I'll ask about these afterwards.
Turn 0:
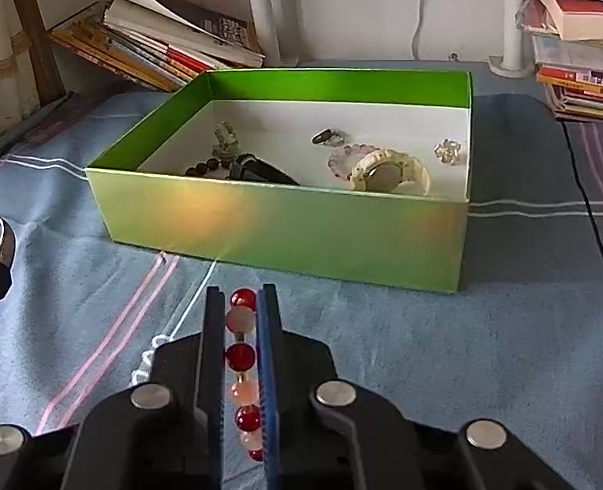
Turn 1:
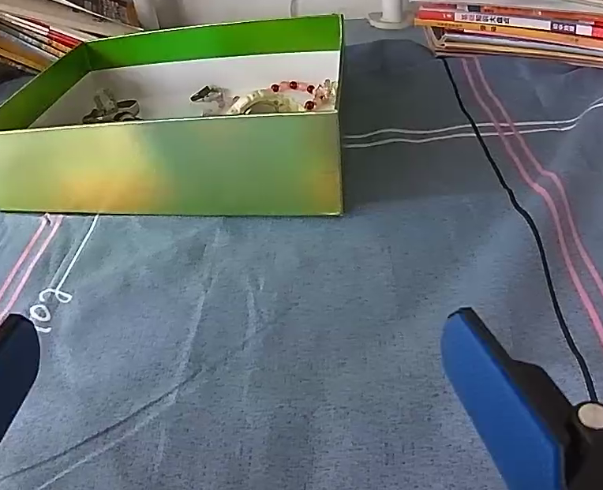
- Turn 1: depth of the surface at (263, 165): 28.6 cm
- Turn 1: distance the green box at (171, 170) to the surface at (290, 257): 9.2 cm
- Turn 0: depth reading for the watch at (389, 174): 37.7 cm
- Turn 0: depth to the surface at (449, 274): 29.5 cm
